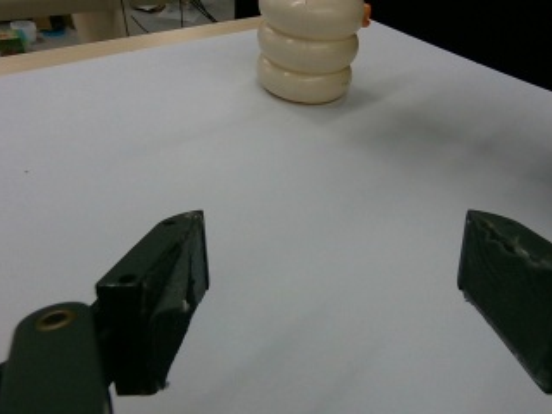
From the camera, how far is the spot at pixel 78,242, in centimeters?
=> The spot at pixel 78,242 lies at roughly 23.6 cm from the camera.
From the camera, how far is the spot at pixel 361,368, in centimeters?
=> The spot at pixel 361,368 lies at roughly 18.9 cm from the camera.
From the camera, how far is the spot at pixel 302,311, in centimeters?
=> The spot at pixel 302,311 lies at roughly 21.1 cm from the camera.
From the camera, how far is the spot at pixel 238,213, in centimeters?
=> The spot at pixel 238,213 lies at roughly 26.5 cm from the camera.
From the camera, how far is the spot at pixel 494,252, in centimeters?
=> The spot at pixel 494,252 lies at roughly 8.2 cm from the camera.
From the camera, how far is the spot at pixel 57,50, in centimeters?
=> The spot at pixel 57,50 lies at roughly 47.7 cm from the camera.
